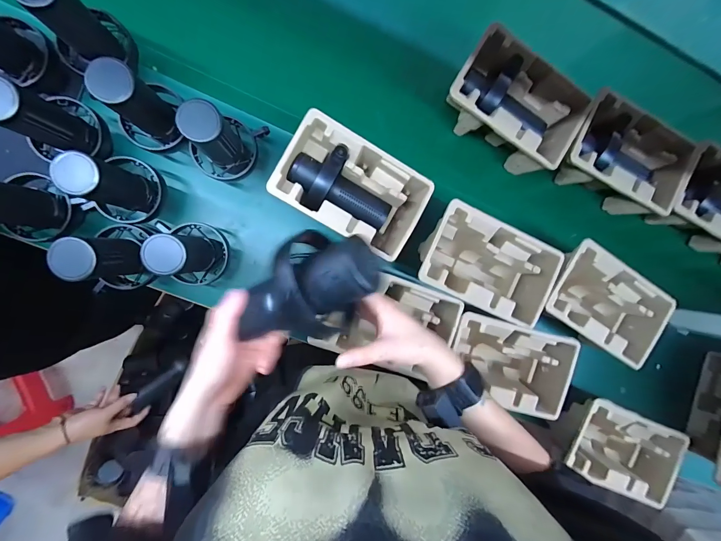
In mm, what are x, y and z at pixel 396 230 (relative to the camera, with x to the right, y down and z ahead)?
(63, -69, 556)

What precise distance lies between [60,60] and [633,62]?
1.402m

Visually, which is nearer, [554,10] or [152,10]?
[152,10]

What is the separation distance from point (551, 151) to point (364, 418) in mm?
539

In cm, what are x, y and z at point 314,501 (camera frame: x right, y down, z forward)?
(-2.9, 14.7, 20.4)

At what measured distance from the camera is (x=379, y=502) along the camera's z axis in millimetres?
206

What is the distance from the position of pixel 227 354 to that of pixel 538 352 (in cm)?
51.2

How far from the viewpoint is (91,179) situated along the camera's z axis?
1.265 feet

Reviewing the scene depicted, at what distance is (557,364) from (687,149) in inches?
17.45

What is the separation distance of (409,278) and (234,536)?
38.9 cm

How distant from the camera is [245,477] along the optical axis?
0.733 ft

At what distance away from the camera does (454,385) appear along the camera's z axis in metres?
0.354

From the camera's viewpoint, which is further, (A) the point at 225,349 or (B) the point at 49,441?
(B) the point at 49,441

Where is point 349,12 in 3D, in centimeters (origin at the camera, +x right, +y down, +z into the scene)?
(-2.6, -64.2, 79.7)

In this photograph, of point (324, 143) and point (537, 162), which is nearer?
point (324, 143)

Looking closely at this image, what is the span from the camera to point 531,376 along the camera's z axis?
60.2 cm

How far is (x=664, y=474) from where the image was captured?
59.8 cm

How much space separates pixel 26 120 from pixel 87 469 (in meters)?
0.948

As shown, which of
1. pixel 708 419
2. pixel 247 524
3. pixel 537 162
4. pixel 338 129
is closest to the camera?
pixel 247 524

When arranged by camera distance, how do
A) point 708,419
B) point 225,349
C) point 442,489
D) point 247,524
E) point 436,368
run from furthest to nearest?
point 708,419
point 436,368
point 225,349
point 442,489
point 247,524

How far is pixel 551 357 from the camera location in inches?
22.40

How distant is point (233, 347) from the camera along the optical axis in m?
0.326

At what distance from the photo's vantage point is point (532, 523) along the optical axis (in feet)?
0.679
